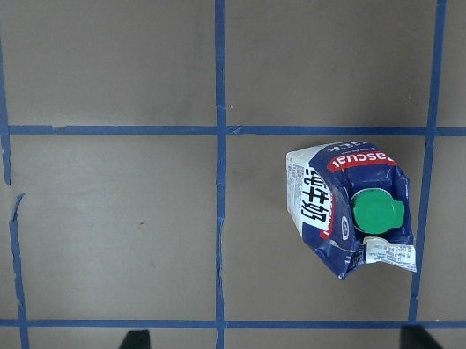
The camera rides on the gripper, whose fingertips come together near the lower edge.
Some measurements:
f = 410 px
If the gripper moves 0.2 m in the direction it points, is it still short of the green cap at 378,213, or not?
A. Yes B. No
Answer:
B.
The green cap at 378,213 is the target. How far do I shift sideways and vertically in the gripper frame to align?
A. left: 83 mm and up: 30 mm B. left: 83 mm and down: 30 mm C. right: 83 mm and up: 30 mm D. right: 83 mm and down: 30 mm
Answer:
C.
